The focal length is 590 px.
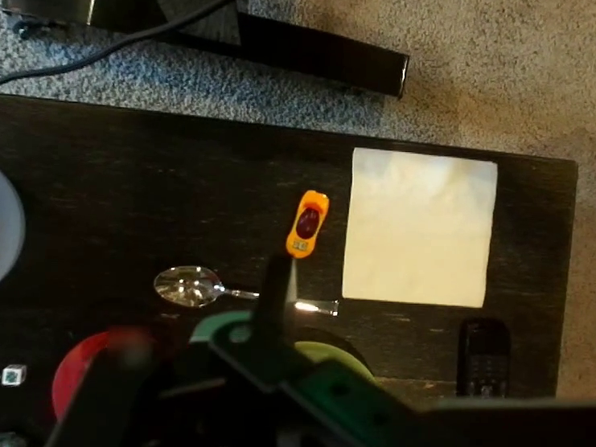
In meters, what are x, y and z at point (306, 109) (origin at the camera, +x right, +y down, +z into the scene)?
(0.015, -0.204, 1.052)

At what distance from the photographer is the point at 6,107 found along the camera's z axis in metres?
0.63

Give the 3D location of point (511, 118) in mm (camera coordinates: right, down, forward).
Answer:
(395, -194, 1060)

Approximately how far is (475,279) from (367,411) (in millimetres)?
605

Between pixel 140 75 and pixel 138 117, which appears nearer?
pixel 138 117

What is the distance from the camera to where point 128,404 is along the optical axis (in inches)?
3.87

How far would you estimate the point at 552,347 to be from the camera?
67.0cm

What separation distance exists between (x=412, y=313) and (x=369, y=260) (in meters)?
0.08

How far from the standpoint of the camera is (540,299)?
0.67 metres

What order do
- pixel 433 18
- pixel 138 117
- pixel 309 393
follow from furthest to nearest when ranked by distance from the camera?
1. pixel 433 18
2. pixel 138 117
3. pixel 309 393

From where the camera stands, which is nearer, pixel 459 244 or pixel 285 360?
pixel 285 360

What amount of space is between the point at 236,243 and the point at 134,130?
0.16 metres

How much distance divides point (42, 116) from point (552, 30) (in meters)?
0.89

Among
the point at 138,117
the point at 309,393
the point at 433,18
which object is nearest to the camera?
the point at 309,393

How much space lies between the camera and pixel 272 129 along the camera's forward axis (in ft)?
2.10

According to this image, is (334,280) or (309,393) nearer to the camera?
(309,393)

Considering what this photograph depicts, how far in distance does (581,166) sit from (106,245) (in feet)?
2.83

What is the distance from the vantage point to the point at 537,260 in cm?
66.3

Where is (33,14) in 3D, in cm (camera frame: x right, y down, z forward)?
(-40.3, -32.1, 92.9)

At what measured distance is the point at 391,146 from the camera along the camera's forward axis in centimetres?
64.9

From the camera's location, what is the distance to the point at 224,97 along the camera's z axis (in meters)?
1.05

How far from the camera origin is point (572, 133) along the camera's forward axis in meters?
1.07

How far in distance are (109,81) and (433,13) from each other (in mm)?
588
